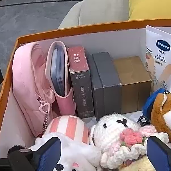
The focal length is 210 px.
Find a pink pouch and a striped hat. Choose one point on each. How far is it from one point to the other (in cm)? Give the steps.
Pink pouch: pixel (27, 80), depth ≈ 21.2 cm
Striped hat: pixel (70, 128), depth ≈ 20.9 cm
Difference in the image plane ≈ 6.8 cm
Depth difference = 21.2 − 20.9 = 0.3 cm
Total distance = √(difference in the image plane² + depth difference²) = √(6.8² + 0.3²) = 6.8 cm
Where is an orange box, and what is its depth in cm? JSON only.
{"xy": [112, 26], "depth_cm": 27.0}
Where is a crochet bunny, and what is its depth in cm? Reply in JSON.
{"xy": [118, 128], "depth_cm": 21.3}
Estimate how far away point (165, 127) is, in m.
0.22
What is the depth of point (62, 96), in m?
0.23
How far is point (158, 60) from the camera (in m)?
0.27
